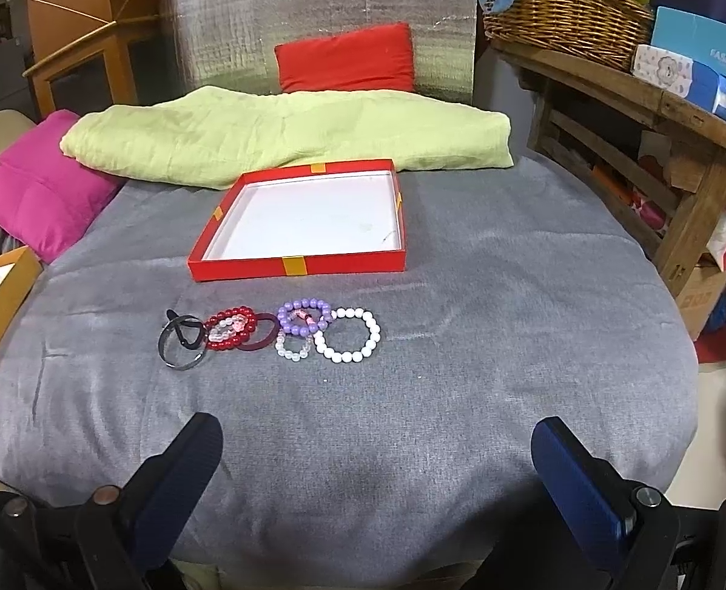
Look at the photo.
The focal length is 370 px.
Of the surface at <571, 53> and the grey counter seen at <429, 396>, which has the smaller depth? Reply in plain English.

The grey counter seen at <429, 396>, by the look of it.

Of the red box seen at <302, 226> and the surface at <635, 501>, which has the smaller depth? Reply in plain English.

The surface at <635, 501>, by the look of it.

Of the surface at <450, 244> and the surface at <146, 434>, which has the smaller depth? Reply in plain English.

The surface at <146, 434>, by the look of it.

Of the surface at <205, 81> and the surface at <564, 460>, which has the smaller depth? Reply in plain English.

The surface at <564, 460>, by the look of it.

The surface at <381, 189> — depth? Reply in plain English.

It's about 58.1 cm away.

